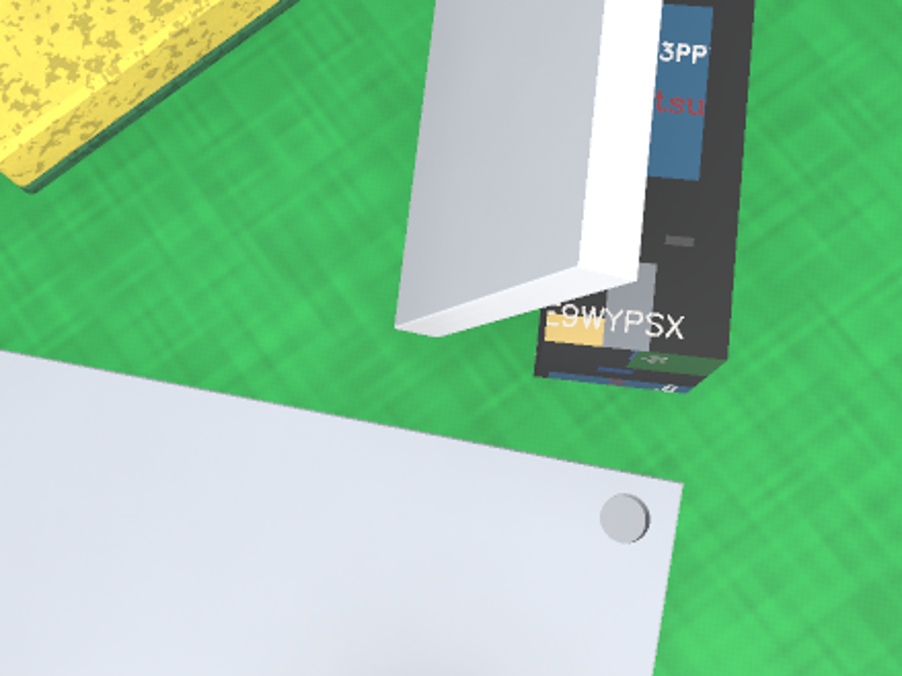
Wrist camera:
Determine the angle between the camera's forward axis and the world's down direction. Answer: 11°
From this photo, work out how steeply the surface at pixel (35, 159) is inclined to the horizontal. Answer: 90°
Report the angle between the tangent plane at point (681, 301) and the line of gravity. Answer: 90°
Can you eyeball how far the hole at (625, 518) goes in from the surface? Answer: 0.8 centimetres
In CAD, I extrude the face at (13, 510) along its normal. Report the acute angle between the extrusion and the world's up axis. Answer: 0°
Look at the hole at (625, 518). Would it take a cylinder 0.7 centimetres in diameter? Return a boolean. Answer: true
